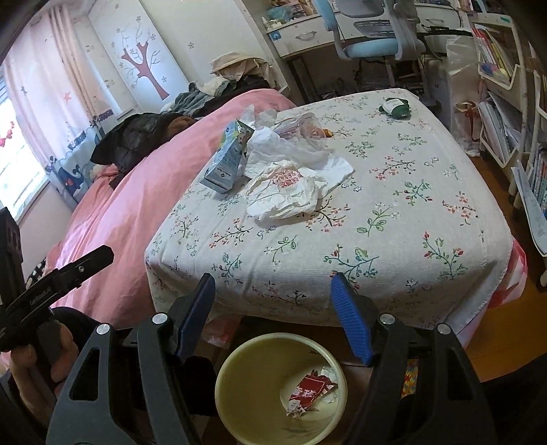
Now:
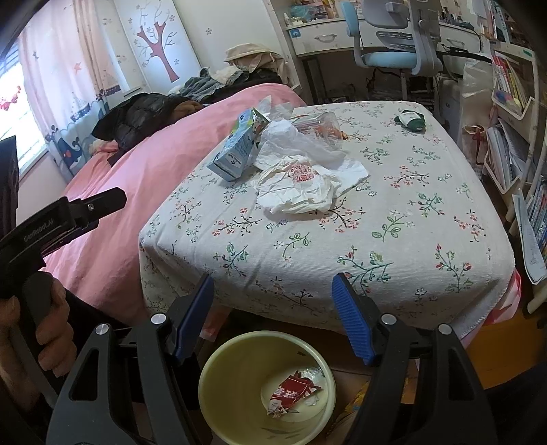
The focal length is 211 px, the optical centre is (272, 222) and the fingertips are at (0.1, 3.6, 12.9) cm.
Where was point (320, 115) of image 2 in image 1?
[300, 117]
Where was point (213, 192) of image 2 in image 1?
[209, 206]
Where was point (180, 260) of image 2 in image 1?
[184, 274]
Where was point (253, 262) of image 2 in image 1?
[246, 269]
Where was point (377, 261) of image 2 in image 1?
[362, 256]
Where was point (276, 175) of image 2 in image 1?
[262, 184]
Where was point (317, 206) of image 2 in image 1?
[302, 208]
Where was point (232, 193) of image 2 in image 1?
[226, 204]
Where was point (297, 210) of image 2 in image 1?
[284, 215]
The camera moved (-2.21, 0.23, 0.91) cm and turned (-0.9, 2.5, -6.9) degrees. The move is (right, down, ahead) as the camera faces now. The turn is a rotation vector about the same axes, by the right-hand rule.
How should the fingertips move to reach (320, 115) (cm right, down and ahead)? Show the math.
In image 1: (300, 117)
Lens distortion: too large to triangulate
Depth ≈ 25.6 cm
Right of the camera ≈ 6.6 cm
Down from the camera ≈ -14.6 cm
From the fingertips = (right, down, depth) − fingertips = (6.6, -14.6, 25.6) − (0.1, 3.6, 12.9) = (6.5, -18.2, 12.7) cm
Between the fingers? no
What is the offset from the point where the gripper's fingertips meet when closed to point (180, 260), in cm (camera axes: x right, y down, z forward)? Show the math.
In image 1: (184, 274)
Lens distortion: too large to triangulate
Depth ≈ 25.5 cm
Right of the camera ≈ -12.0 cm
Down from the camera ≈ 5.0 cm
From the fingertips = (right, down, depth) − fingertips = (-12.0, 5.0, 25.5) − (0.1, 3.6, 12.9) = (-12.1, 1.4, 12.6) cm
Between the fingers? no
